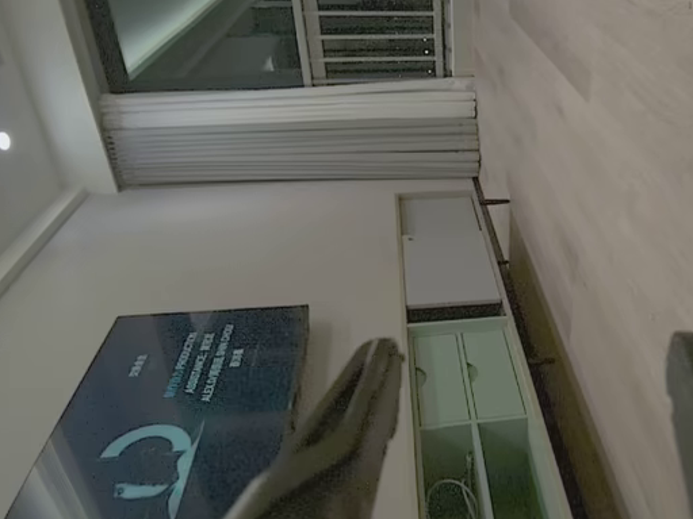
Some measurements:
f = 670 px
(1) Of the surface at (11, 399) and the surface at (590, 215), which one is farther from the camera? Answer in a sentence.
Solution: Of the surface at (590, 215) and the surface at (11, 399), the more remote from the camera is the surface at (11, 399).
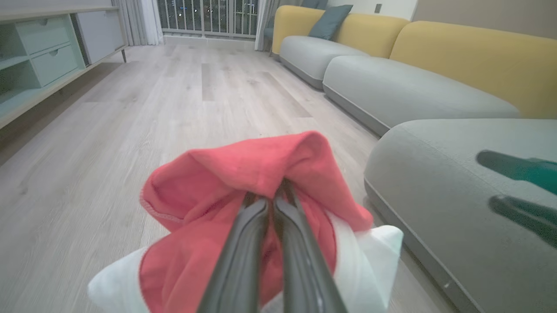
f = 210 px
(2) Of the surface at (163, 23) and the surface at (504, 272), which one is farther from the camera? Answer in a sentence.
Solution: Of the surface at (504, 272) and the surface at (163, 23), the more remote from the camera is the surface at (163, 23).
